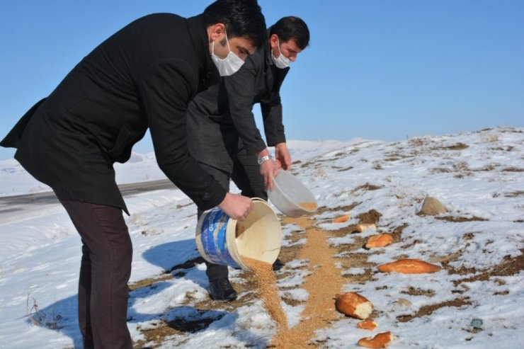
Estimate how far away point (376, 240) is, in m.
4.547
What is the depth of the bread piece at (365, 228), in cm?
516.8
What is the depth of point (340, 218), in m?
5.801
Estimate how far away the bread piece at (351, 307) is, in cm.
300.8
